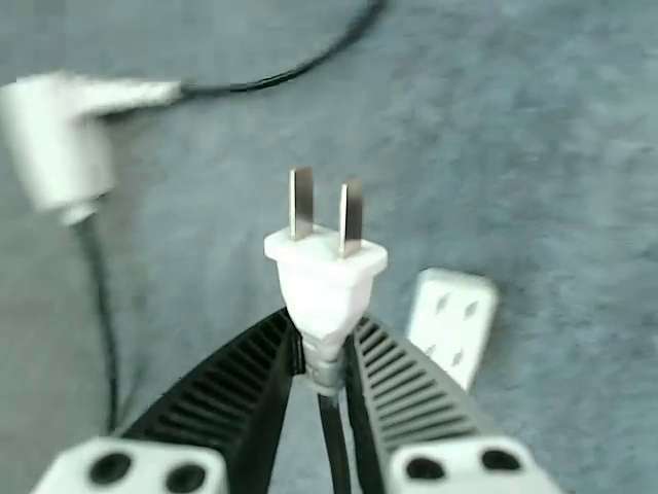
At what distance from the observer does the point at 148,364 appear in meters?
0.240

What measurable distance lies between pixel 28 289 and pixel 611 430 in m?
0.292

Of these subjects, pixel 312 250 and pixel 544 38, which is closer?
pixel 312 250

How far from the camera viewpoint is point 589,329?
0.203 m

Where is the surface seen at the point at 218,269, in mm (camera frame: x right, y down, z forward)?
(-52, 11, 218)

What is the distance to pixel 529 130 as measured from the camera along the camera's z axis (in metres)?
0.183

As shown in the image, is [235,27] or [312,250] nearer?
[312,250]

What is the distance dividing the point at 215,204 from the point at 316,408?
0.369 ft

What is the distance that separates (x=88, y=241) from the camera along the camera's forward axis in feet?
0.736

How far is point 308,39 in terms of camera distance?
18.4 cm

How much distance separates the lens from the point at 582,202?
7.39 inches

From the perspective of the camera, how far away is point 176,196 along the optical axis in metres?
0.211

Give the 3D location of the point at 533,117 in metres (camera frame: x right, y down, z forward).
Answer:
(0.080, -0.050, 0.181)

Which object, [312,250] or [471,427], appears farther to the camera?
[312,250]

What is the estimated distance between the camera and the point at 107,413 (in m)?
0.253

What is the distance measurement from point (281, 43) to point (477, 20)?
0.076 m

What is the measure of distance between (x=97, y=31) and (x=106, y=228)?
0.086 meters

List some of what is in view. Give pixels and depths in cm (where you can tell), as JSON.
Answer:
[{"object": "white outlet socket", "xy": [451, 324], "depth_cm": 19.0}, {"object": "white cord-end block", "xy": [57, 139]}, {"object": "white two-prong plug", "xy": [324, 271], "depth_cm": 10.5}]
